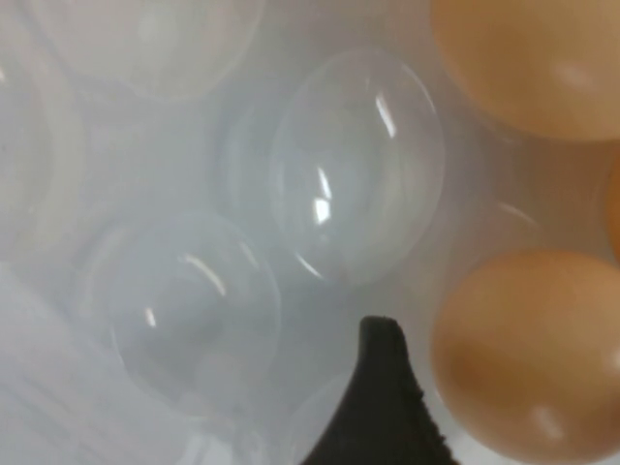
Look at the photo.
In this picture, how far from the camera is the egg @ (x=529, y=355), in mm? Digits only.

108

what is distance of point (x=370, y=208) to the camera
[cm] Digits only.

13.1

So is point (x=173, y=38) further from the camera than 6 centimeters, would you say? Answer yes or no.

Yes

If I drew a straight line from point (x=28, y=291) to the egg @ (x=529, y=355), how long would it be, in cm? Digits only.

11.8

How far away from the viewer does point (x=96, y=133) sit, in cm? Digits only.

12.9

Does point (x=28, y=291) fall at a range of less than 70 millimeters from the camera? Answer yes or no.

No

